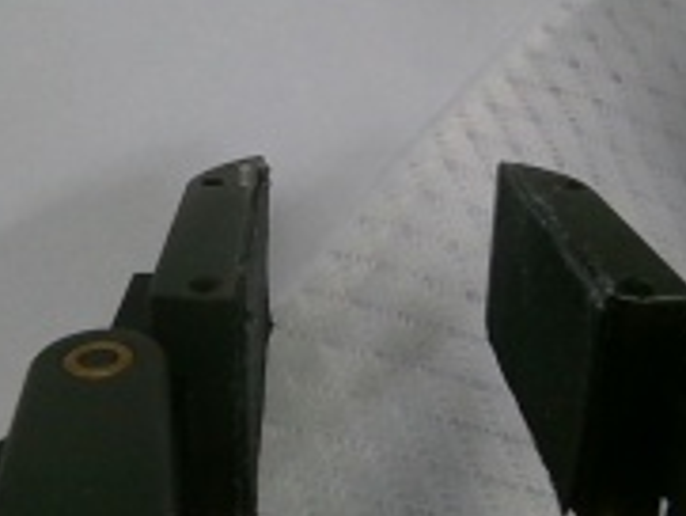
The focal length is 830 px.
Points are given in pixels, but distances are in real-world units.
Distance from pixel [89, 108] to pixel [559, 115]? roughly 77 millimeters
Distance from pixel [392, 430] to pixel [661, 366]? roughly 48 millimeters
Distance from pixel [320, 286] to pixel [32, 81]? roughly 51 millimeters
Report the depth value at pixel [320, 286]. Its depth is about 119 millimeters.
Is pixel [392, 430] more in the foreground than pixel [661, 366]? No.
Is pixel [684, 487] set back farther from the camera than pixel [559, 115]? No.
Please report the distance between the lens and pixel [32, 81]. Looks like 116 millimeters.
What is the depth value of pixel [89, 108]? It's about 118 millimeters away.
